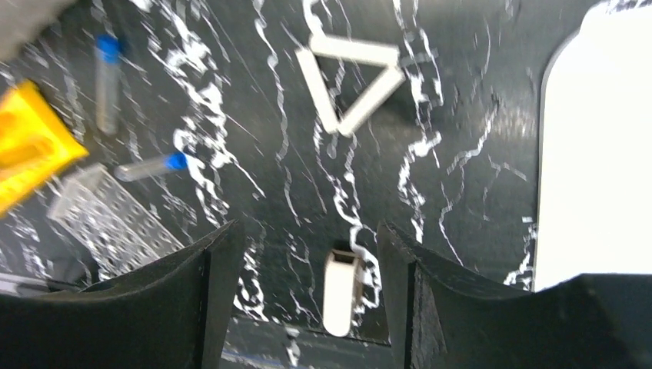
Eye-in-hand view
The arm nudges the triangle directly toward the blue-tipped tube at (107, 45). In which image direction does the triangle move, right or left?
Left

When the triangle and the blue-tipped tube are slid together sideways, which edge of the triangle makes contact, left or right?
Left

